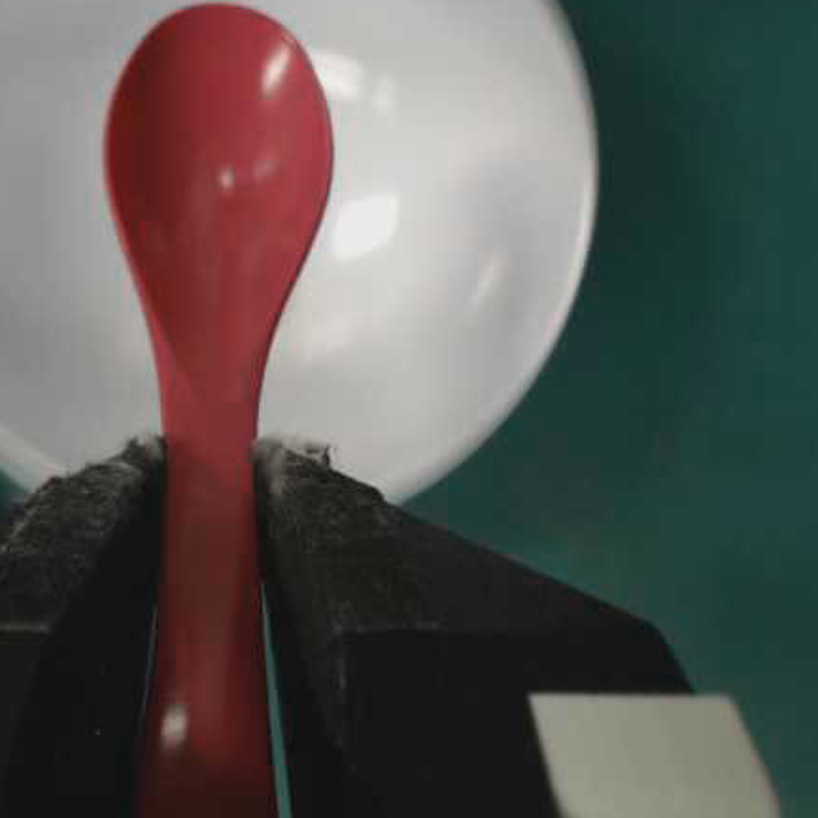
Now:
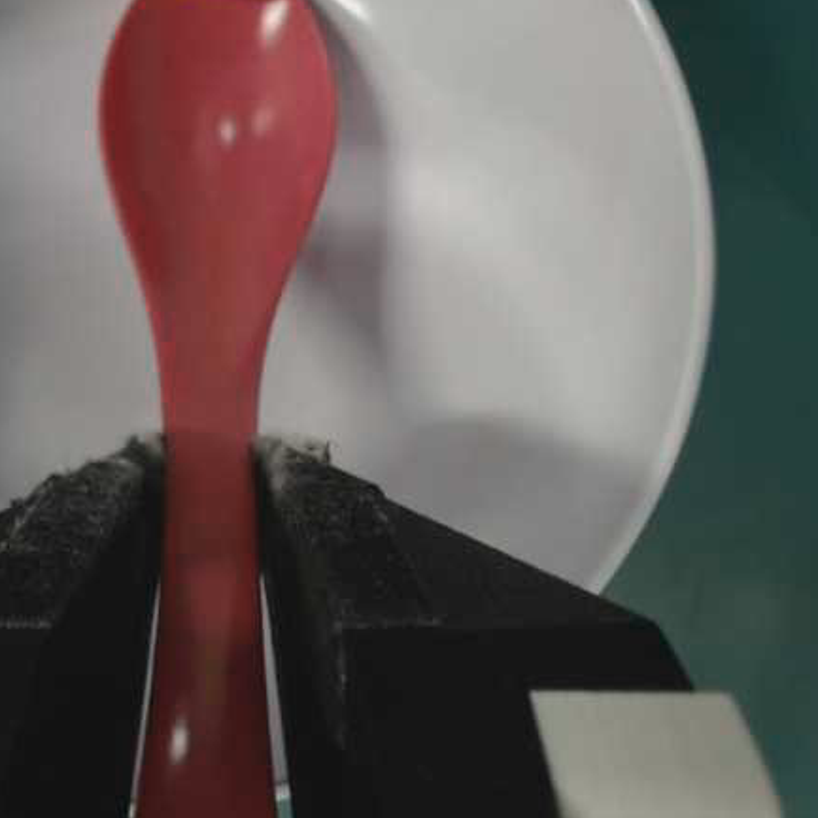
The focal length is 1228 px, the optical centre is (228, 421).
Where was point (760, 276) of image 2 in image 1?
[708, 177]
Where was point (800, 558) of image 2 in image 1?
[748, 403]
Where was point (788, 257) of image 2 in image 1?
[728, 163]
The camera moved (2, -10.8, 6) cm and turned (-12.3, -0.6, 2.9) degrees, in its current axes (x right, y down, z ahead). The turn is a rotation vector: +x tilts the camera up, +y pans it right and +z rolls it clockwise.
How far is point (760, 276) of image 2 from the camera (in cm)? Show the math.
In image 1: (708, 177)
Lens distortion: small
Without the rotation = (708, 177) rotated by (12.3, 0.6, -2.9) degrees = (737, -143)
Parallax in y = -143 - 276 = -419 px
Pixels from centre = -143 - 421 = -564 px
Depth = (focal length × move down - pixels from centre × move ahead) / parallax = (1228 × (-10.8) - (-564) × 6) / (-419) = (-13262.4 - (-3384)) / (-419) = -9878.4 / (-419) = 23.6 cm
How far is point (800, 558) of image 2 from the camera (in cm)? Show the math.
In image 1: (748, 403)
Lens distortion: small
Without the rotation = (748, 403) rotated by (12.3, 0.6, -2.9) degrees = (770, 106)
Parallax in y = 106 - 558 = -452 px
Pixels from centre = 106 - 421 = -315 px
Depth = (focal length × move down - pixels from centre × move ahead) / parallax = (1228 × (-10.8) - (-315) × 6) / (-452) = (-13262.4 - (-1890)) / (-452) = -11372.4 / (-452) = 25.2 cm
